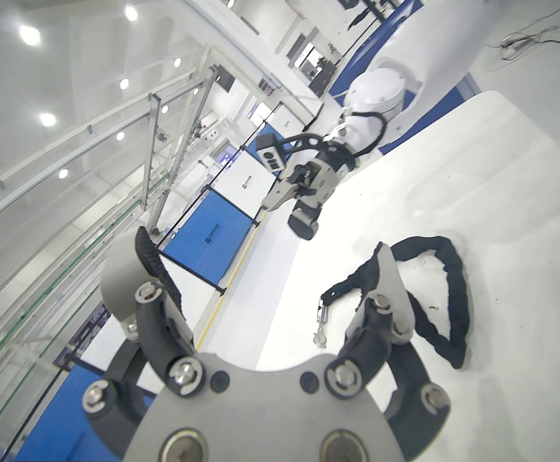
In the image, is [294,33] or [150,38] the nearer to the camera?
[150,38]

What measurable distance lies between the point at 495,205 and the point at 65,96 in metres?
5.157

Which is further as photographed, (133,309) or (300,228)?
(300,228)

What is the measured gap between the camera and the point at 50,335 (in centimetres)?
401.8

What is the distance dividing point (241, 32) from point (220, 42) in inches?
19.98

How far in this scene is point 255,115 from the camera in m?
6.095

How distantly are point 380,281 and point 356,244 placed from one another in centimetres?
42.2

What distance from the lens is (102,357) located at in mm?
2210

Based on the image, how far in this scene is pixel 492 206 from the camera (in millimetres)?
283

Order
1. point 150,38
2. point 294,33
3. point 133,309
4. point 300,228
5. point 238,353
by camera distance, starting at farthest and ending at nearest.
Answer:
point 294,33 → point 150,38 → point 238,353 → point 300,228 → point 133,309

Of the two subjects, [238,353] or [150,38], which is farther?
[150,38]

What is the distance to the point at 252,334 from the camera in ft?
5.987

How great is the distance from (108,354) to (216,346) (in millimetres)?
1254

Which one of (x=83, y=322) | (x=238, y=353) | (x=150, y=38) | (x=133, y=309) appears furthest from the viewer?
(x=83, y=322)

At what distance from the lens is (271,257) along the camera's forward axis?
2547 millimetres

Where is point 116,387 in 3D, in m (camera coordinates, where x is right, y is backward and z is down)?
(-0.050, -0.064, 0.050)

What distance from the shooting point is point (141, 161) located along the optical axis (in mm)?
5671

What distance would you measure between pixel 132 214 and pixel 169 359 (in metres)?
6.794

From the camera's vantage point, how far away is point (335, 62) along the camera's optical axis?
5435mm

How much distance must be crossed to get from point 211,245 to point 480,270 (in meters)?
3.301

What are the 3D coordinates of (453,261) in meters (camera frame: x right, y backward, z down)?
(0.258, -0.279, 0.037)

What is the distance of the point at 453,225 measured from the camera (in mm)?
318

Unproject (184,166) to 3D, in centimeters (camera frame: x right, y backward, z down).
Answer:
(-238.9, -592.9, -195.1)
